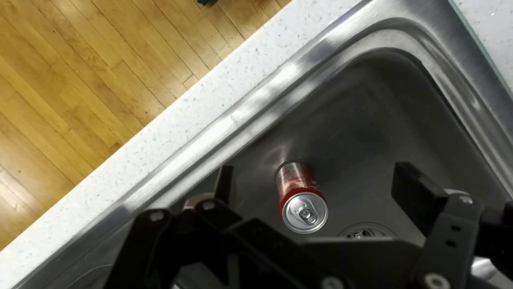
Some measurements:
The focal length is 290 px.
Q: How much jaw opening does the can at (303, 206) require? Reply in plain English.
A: Roughly 5.2 cm.
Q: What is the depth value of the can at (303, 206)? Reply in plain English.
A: That's 34.6 cm.
